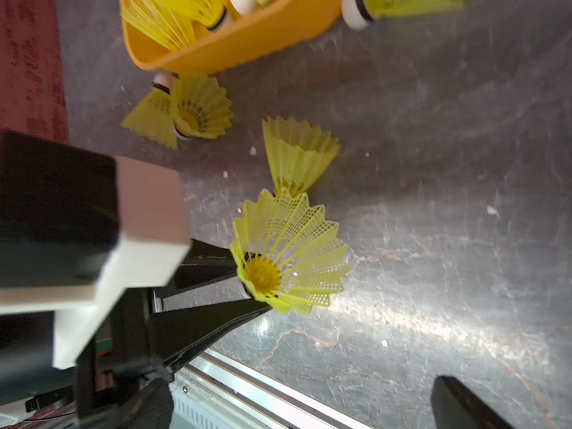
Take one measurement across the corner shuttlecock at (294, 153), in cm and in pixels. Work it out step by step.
Real size ~ 6.3 cm
Opposite edges: (268, 159), (339, 145)
Apparent size = sqrt((339 - 268)**2 + (159 - 145)**2) = 72 px
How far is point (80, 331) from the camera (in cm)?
9.9
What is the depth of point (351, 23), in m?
0.205
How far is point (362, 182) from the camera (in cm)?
23.0
